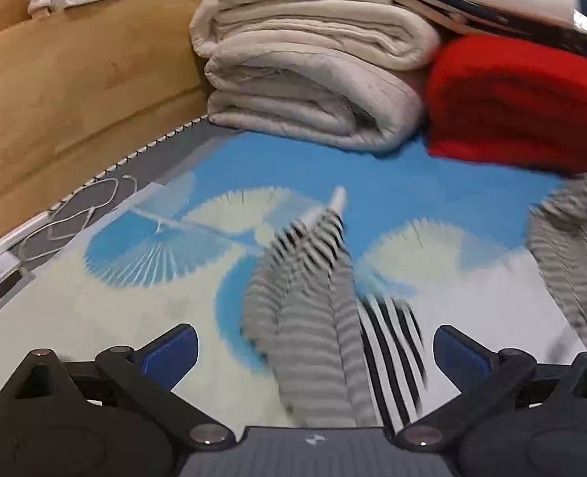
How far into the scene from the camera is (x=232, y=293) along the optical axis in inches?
18.11

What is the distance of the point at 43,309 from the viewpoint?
453 mm

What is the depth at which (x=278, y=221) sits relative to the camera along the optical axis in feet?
1.898

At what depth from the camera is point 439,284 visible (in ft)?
1.425

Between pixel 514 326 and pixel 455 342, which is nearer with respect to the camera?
pixel 455 342

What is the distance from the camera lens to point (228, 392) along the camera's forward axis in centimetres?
34.5

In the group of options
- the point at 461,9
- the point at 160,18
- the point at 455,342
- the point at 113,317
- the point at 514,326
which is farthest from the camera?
the point at 160,18

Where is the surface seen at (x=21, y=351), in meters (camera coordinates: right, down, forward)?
(-0.388, 0.157, 0.388)

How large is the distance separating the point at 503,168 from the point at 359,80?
1.173 ft

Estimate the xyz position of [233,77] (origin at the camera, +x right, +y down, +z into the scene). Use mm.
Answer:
(-161, -416, 873)

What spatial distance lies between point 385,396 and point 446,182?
1.494ft

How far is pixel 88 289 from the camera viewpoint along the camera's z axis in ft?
1.585

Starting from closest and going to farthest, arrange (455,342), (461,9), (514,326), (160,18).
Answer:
(455,342) < (514,326) < (461,9) < (160,18)

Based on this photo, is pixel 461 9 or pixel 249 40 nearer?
pixel 461 9

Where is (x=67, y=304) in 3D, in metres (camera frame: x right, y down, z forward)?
(-0.339, 0.097, 0.460)

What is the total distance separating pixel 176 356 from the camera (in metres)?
0.118

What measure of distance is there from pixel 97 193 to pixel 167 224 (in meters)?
0.258

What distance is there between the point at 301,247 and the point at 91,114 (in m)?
0.613

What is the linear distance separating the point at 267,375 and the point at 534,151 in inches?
26.88

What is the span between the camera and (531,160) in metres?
0.643

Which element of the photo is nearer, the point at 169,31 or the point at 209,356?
the point at 209,356

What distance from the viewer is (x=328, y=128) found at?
2.596 feet

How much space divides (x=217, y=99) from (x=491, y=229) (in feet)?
2.536
